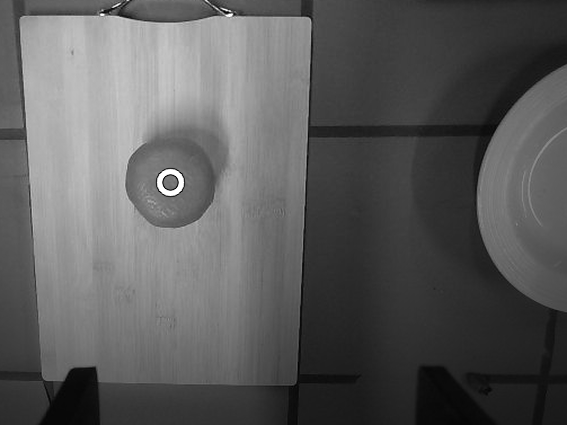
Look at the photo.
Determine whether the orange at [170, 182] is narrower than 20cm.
Yes
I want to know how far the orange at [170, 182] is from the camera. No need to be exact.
Roughly 39cm
